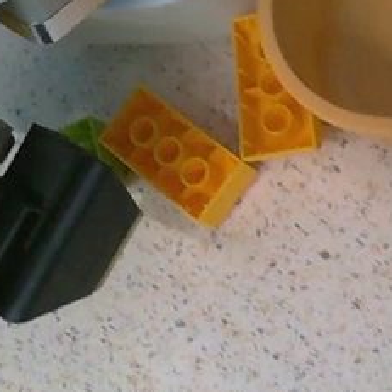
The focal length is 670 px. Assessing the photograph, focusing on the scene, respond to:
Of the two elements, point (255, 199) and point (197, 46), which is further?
point (197, 46)

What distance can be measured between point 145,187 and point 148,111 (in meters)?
0.036

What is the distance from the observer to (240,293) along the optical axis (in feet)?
0.933

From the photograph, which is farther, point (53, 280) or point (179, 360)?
point (179, 360)

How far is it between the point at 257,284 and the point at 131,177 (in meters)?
0.080

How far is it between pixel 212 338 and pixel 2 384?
108 millimetres

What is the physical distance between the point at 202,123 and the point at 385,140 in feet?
0.370

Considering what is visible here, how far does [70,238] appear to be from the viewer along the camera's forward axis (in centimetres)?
21.7

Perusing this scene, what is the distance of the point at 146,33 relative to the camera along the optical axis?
0.295 meters

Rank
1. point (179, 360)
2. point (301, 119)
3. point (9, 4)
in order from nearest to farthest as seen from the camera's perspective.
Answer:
1. point (9, 4)
2. point (301, 119)
3. point (179, 360)

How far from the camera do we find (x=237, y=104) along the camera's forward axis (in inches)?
11.96

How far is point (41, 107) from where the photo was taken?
0.347 metres

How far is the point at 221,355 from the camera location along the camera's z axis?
282mm

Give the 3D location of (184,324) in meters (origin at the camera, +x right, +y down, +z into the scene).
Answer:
(-0.005, 0.056, 0.292)

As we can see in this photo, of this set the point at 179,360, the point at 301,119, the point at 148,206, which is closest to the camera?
the point at 301,119

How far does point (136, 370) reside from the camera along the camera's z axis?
296 millimetres

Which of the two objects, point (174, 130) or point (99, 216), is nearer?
point (99, 216)

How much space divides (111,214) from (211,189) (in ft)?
0.202

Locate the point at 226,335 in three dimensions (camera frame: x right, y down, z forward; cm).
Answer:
(1.3, 5.9, 28.3)

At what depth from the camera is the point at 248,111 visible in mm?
280

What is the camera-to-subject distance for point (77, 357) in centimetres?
31.0

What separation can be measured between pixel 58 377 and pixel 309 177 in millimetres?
147

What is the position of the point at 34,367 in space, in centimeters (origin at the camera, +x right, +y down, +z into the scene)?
(-7.4, 8.0, 31.8)
